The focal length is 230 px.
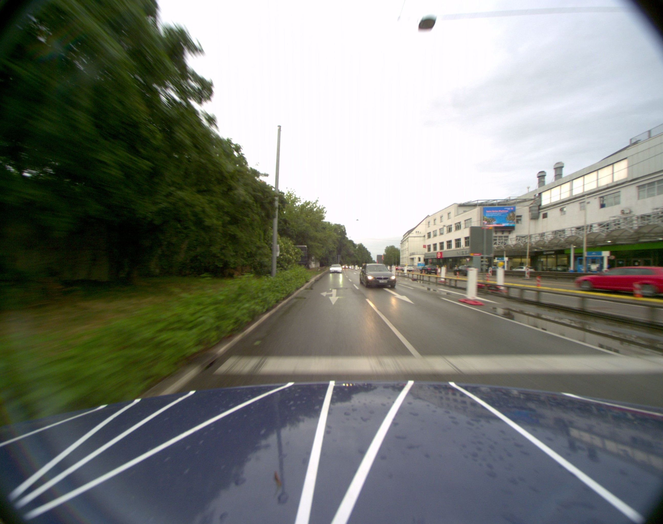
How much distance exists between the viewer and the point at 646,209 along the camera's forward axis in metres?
28.2

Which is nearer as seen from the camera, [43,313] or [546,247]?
[43,313]

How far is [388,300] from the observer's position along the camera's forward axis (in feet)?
33.1

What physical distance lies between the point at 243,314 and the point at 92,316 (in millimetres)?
4360

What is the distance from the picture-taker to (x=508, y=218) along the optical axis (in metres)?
45.8

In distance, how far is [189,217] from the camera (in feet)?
26.2

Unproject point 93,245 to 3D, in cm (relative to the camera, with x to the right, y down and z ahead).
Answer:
(-1006, -81, 980)

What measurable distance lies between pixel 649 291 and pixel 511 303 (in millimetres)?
7126

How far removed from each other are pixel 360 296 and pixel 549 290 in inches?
483

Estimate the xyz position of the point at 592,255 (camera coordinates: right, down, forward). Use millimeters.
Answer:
(31967, -1067, 28651)

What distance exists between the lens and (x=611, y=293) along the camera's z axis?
11.9 m

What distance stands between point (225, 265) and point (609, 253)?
138 feet

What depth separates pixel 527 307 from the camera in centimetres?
869

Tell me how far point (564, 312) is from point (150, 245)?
15.8 meters

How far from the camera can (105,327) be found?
17.0 feet

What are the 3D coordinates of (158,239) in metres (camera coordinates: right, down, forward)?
(-8.67, -1.26, 11.60)

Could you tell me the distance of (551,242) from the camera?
30.4 meters

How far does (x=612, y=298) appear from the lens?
1082cm

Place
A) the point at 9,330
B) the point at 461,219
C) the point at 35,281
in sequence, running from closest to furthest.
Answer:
the point at 9,330
the point at 35,281
the point at 461,219

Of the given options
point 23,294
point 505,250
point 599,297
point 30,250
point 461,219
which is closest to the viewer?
point 23,294

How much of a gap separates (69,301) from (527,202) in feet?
216

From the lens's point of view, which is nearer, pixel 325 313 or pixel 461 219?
pixel 325 313
